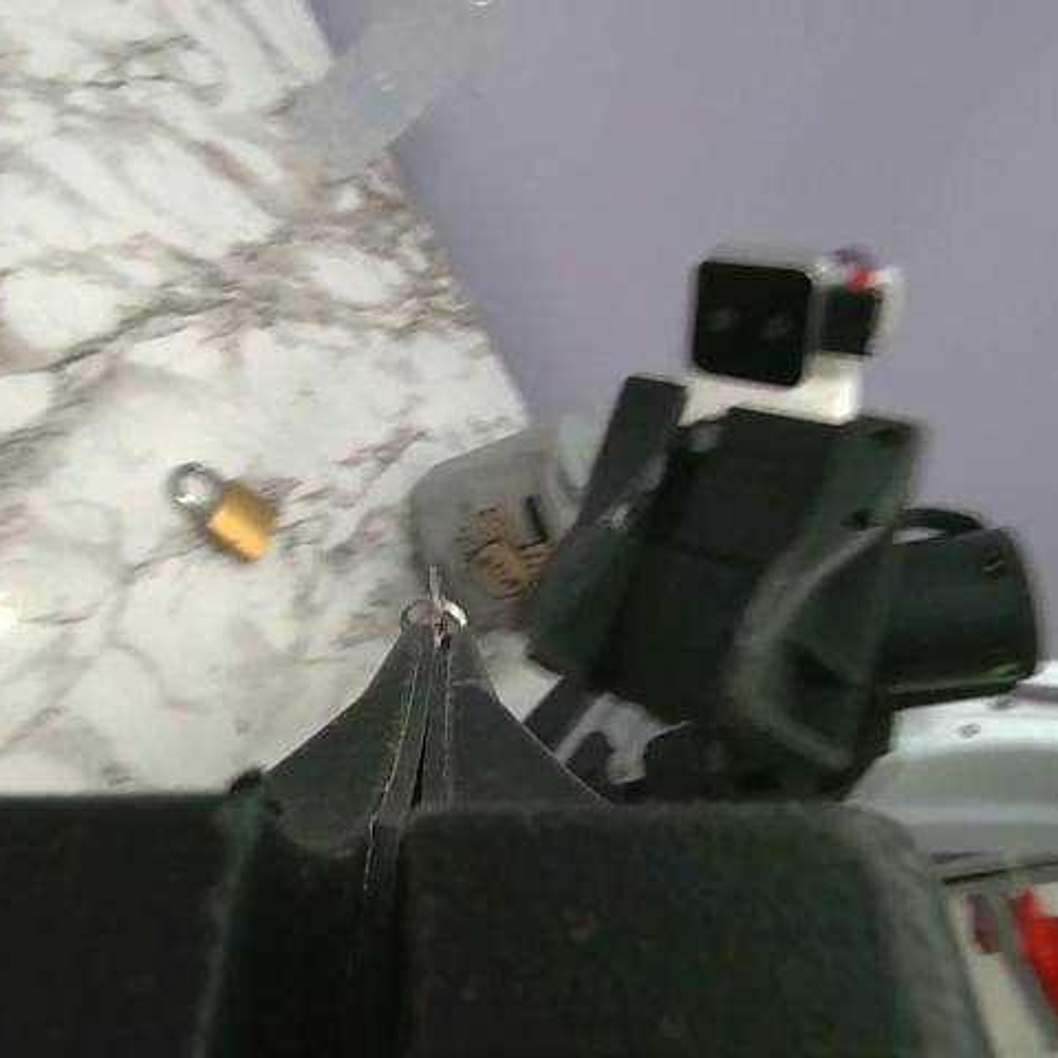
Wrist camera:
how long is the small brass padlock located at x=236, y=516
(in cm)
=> Somewhere around 5.9 cm.
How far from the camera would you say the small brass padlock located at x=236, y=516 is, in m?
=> 0.448 m.
